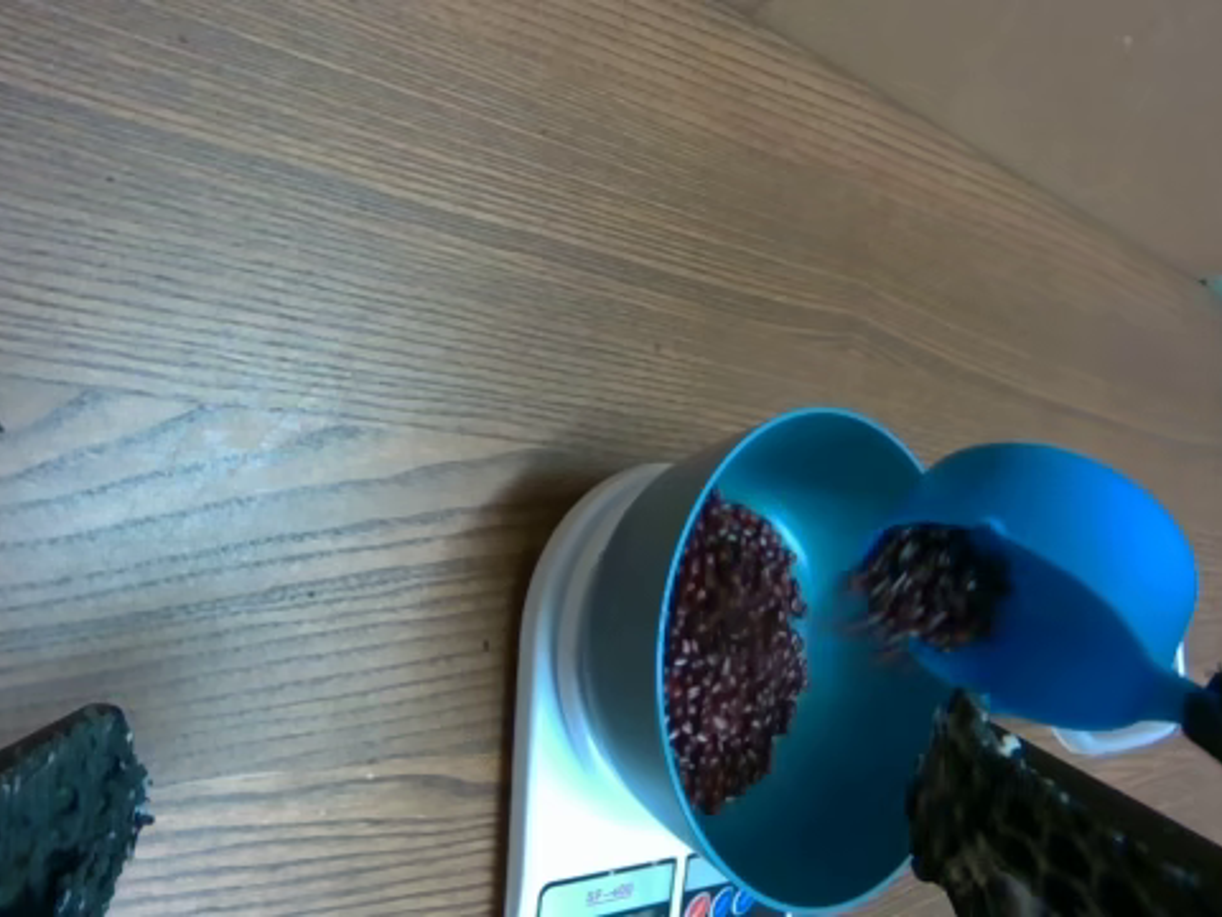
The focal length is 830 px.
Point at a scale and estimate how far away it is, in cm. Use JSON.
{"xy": [602, 864], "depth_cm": 31.5}
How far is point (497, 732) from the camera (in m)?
0.318
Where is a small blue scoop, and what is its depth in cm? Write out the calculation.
Location: (1065, 671)
Opposite edges: (1046, 447), (1046, 722)
Span in pixels = 722 − 447 = 275 px
True span ≈ 8.2 cm
Depth = focal length × true span ÷ span in pixels = 830 × 8.2 ÷ 275 = 24.7 cm
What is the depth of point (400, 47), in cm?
32.4
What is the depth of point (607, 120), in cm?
38.3
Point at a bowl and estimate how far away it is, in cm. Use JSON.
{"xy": [805, 839], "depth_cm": 30.7}
